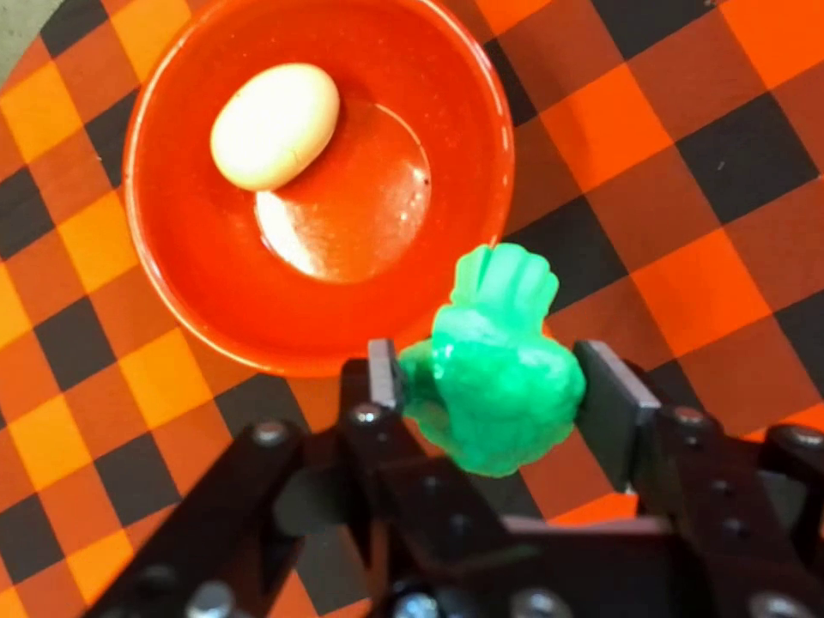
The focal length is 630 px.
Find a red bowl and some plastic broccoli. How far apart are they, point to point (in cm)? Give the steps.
Red bowl: pixel (299, 271), depth: about 30.3 cm
Plastic broccoli: pixel (493, 376), depth: about 14.3 cm
Offset across the image: about 7.0 cm
Depth offset = 30.3 - 14.3 = 16.0 cm
Total distance = sqrt(offset across the image^2 + depth offset^2) = sqrt(7.0^2 + 16.0^2) = 17.5 cm
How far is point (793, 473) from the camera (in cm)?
11.4
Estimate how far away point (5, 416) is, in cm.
35.6
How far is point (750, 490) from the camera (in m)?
0.097
